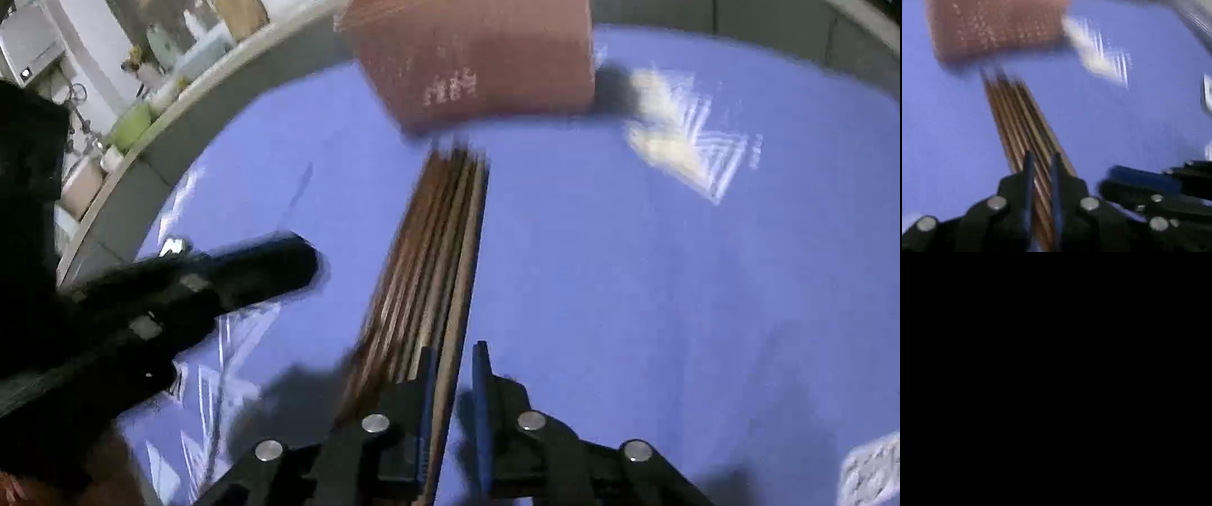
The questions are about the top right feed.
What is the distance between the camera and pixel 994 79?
0.223 m

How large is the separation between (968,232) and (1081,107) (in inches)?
7.69

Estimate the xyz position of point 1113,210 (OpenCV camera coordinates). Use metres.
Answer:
(0.021, 0.032, 0.079)

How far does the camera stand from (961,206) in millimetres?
153

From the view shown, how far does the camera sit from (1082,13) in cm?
36.6

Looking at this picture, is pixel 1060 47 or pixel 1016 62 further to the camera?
pixel 1060 47

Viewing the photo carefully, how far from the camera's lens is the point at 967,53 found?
216mm

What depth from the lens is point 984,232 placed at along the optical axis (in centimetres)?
6.4

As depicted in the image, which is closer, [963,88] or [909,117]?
[909,117]

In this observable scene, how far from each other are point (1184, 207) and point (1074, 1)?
0.404 m

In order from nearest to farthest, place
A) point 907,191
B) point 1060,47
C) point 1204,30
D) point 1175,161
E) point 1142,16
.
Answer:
point 907,191 → point 1175,161 → point 1060,47 → point 1142,16 → point 1204,30

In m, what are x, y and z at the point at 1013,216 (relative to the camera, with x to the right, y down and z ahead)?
(-0.015, 0.033, 0.076)

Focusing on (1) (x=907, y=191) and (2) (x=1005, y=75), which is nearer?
(1) (x=907, y=191)

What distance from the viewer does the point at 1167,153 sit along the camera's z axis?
0.816 ft

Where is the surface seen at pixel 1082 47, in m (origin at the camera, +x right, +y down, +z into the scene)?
(0.038, -0.110, 0.303)

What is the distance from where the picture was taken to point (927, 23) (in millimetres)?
240

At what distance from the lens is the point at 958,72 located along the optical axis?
0.704 feet

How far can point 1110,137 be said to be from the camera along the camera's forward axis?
0.768 feet

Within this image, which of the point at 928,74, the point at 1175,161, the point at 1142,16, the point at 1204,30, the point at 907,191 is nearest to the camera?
the point at 907,191

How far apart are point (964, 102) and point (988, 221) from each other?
0.155m

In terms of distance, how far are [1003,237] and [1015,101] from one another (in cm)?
16.2

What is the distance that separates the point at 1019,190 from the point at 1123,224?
44 mm

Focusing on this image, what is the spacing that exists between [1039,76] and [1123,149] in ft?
0.397
